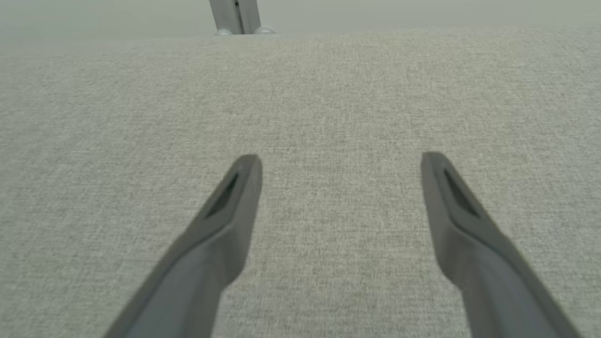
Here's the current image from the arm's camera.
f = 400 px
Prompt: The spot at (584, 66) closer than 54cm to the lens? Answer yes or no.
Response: Yes.

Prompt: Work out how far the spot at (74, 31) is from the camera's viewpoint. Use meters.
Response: Looks like 0.692m.

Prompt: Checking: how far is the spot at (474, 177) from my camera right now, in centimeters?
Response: 19.0cm from the camera.

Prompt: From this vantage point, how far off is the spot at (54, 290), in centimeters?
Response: The depth is 17.1cm.

